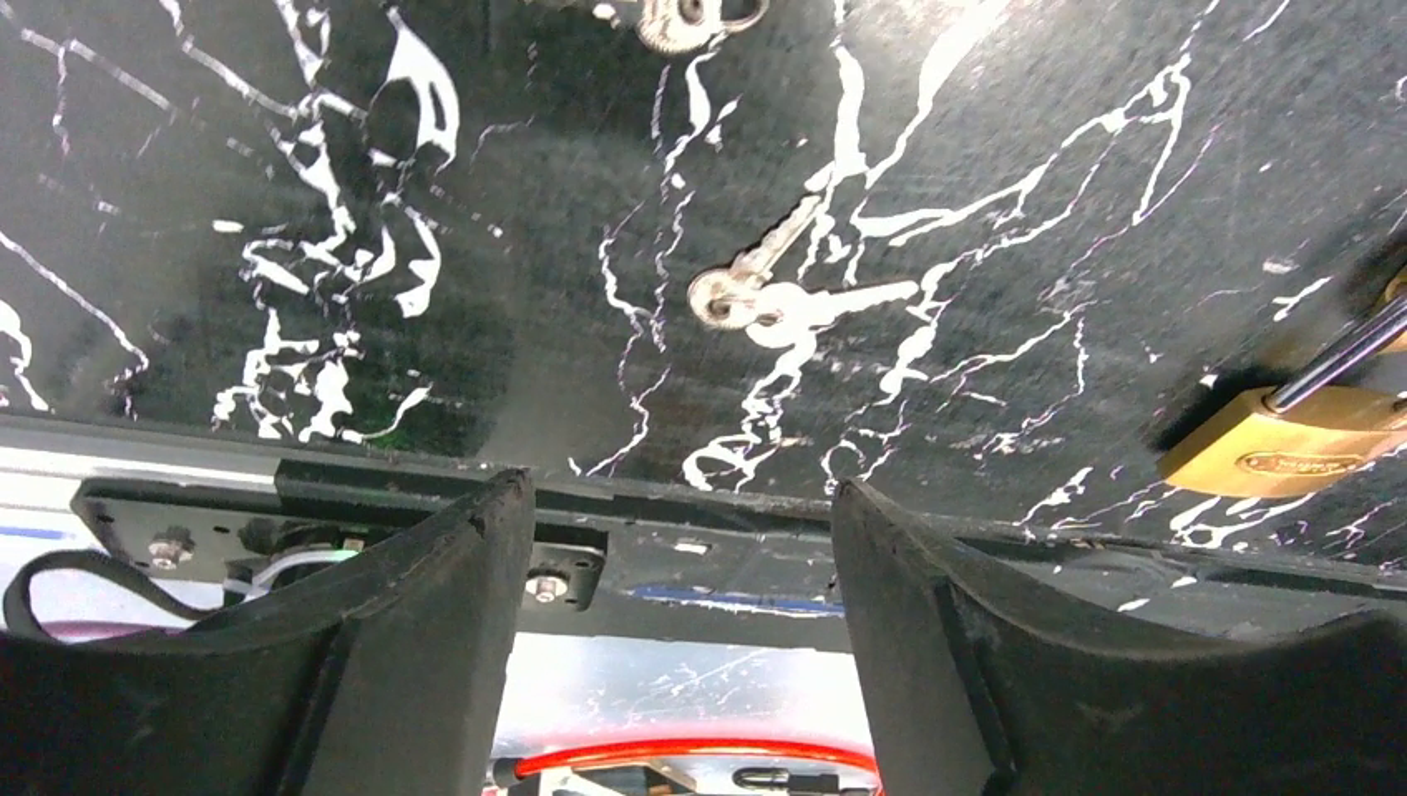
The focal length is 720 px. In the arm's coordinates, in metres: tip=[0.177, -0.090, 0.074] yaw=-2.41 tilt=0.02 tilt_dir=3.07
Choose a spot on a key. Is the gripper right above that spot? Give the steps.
Key: pixel (725, 289)
Going straight down, the gripper lands at: (678, 291)
Offset right in the picture ≈ 0.013 m
Offset up in the picture ≈ 0.004 m
Picture right, in the arm's axes = (cos(yaw), sin(yaw)) = (cos(-2.41), sin(-2.41)) = (-0.744, -0.668)
Picture up, in the arm's axes = (-sin(yaw), cos(yaw)) = (0.668, -0.744)
Move = offset right × picture right + offset up × picture up = 0.013 × (-0.744, -0.668) + 0.004 × (0.668, -0.744) = (-0.007, -0.012) m
Target = tip + move = (0.177, -0.090) + (-0.007, -0.012) = (0.170, -0.102) m
Length of the move = √((-0.007)² + (-0.012)²) = 0.014 m
Lined up (within 0.02 m)? 0.014 < 0.02, so yes
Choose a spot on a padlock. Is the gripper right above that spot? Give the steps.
Padlock: pixel (1296, 435)
Going straight down, the gripper lands at: (678, 291)
Offset right in the picture ≈ 0.186 m
Offset up in the picture ≈ -0.043 m
Picture right, in the arm's axes = (cos(yaw), sin(yaw)) = (cos(-2.41), sin(-2.41)) = (-0.744, -0.668)
Picture up, in the arm's axes = (-sin(yaw), cos(yaw)) = (0.668, -0.744)
Move = offset right × picture right + offset up × picture up = 0.186 × (-0.744, -0.668) + (-0.043) × (0.668, -0.744) = (-0.167, -0.092) m
Target = tip + move = (0.177, -0.090) + (-0.167, -0.092) = (0.010, -0.182) m
Length of the move = √((-0.167)² + (-0.092)²) = 0.191 m
Lined up (within 0.02 m)? 0.191 ≥ 0.02, so no
